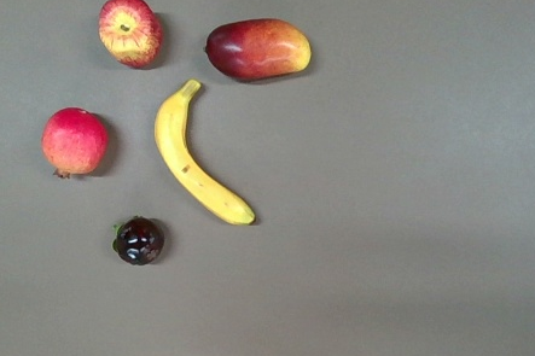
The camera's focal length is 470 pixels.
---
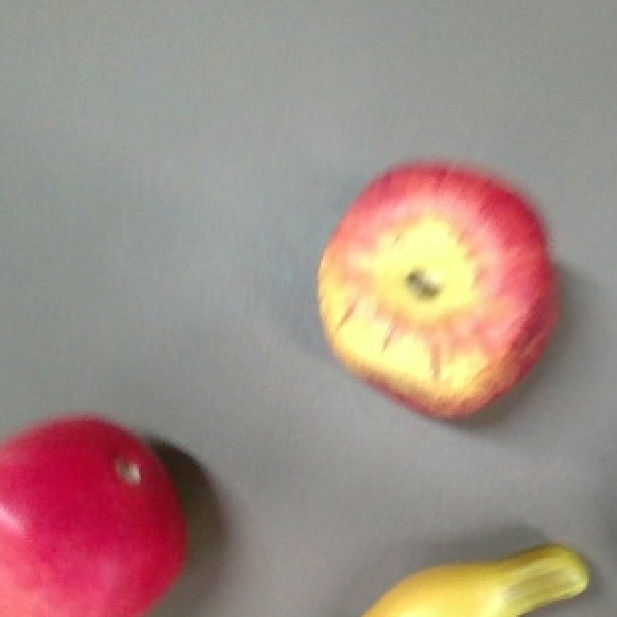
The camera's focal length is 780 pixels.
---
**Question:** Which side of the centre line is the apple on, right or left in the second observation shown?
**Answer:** right

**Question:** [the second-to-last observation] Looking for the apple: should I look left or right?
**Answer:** left

